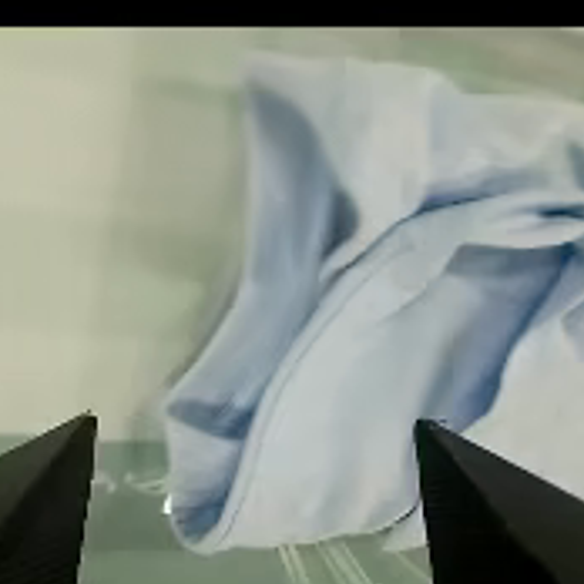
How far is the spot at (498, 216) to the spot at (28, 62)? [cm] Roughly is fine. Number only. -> 17
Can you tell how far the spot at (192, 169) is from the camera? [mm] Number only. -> 233
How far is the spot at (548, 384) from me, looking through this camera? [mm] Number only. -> 348
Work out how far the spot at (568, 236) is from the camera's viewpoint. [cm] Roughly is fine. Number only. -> 31
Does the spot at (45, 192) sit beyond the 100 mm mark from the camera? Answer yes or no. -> yes
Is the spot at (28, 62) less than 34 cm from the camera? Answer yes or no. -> yes
